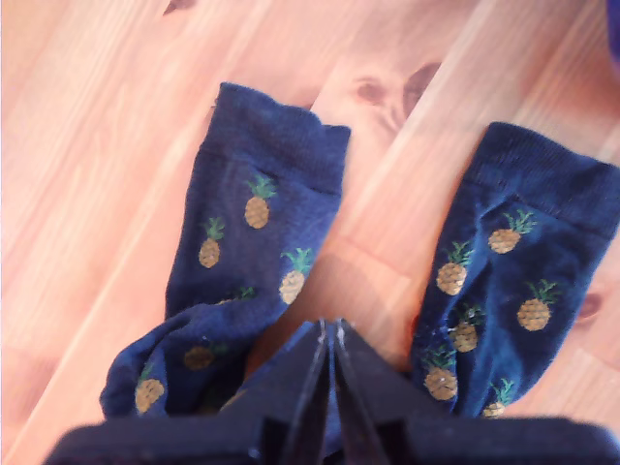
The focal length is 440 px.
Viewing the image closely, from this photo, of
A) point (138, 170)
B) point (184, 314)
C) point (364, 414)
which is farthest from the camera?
point (138, 170)

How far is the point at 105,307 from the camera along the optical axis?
242 mm

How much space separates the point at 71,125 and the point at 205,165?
8.0cm

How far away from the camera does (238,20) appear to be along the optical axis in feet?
0.76

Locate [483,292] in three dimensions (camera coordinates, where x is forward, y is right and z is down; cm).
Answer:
(22.4, 8.5, 2.8)

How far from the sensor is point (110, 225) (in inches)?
9.45

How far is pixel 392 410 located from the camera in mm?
81

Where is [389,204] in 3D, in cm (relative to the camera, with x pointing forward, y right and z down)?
(23.2, 3.9, -1.8)

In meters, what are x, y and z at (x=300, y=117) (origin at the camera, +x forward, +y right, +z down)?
(0.212, -0.008, -0.058)

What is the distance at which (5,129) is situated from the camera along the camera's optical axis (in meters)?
0.24

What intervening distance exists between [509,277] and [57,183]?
24.5 cm

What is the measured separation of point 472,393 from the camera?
0.21m

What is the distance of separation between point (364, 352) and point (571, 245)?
0.16 metres

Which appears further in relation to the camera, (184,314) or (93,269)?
(93,269)

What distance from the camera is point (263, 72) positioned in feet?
0.76

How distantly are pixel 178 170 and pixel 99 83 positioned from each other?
0.206 ft

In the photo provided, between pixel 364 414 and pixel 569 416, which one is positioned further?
pixel 569 416

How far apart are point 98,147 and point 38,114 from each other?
0.04 m

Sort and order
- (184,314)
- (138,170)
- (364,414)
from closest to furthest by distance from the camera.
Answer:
(364,414), (184,314), (138,170)

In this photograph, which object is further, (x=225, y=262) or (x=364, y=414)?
(x=225, y=262)

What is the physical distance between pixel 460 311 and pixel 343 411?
13.0 centimetres

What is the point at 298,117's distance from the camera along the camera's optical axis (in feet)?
0.69

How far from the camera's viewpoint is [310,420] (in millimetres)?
95
